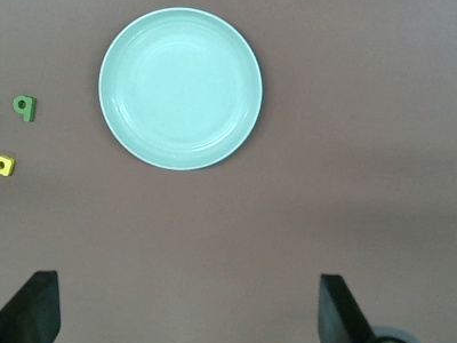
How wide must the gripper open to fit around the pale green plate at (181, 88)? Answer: 20.0 cm
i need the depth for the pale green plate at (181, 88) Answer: 55.7 cm from the camera.
